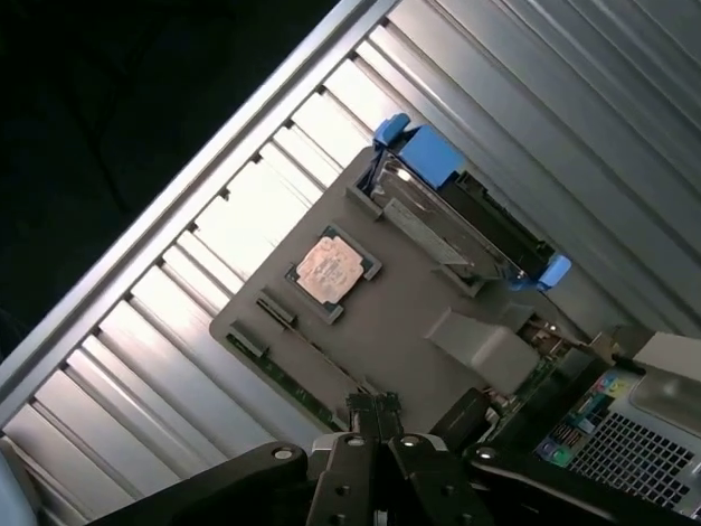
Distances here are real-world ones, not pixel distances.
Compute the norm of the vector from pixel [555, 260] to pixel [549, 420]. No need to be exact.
It comes to 20 centimetres.
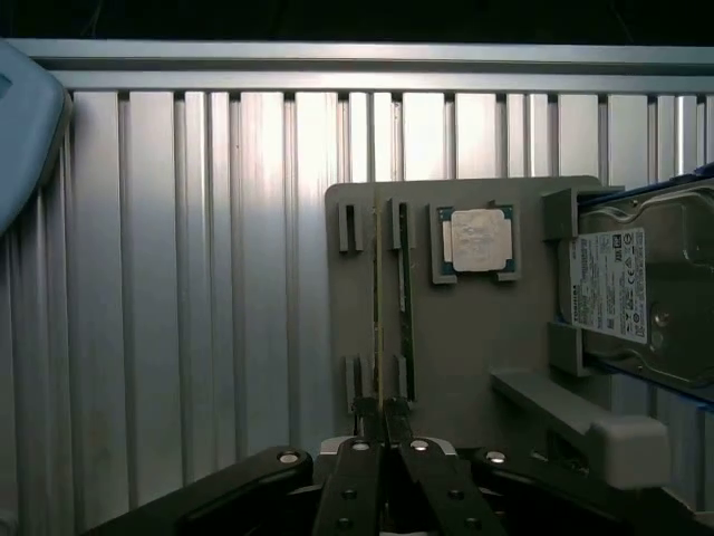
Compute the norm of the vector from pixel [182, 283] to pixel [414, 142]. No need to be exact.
It comes to 20 centimetres.
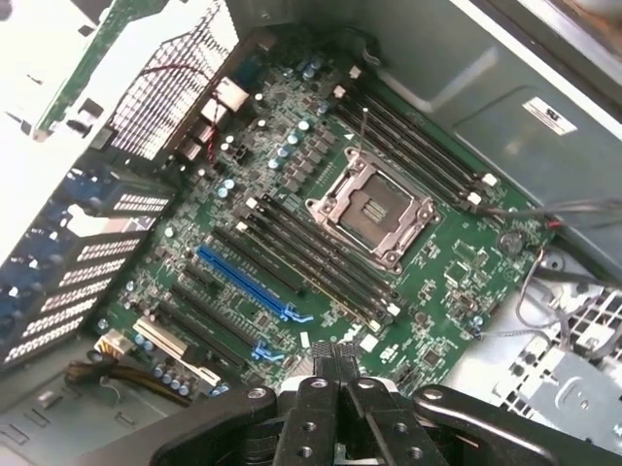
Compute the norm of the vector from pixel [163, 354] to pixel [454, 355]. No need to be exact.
It comes to 26 centimetres.
